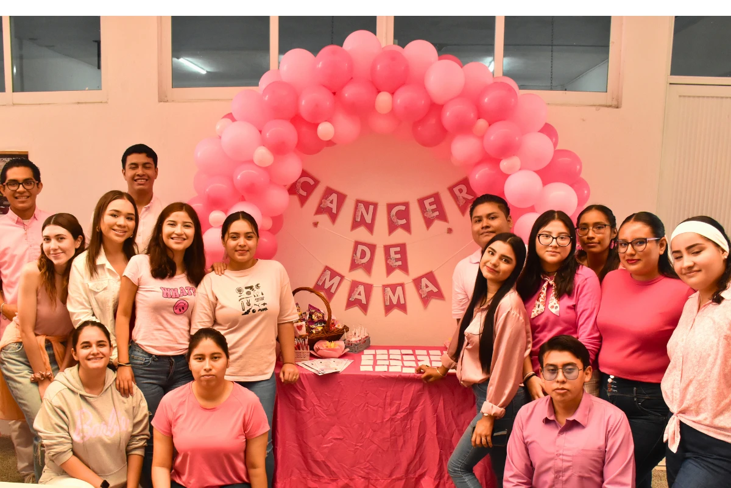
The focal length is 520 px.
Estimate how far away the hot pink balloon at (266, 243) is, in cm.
262.5
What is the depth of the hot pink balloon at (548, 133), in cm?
263.9
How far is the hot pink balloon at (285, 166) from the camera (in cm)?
256.2
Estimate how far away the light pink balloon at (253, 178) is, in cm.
247.7
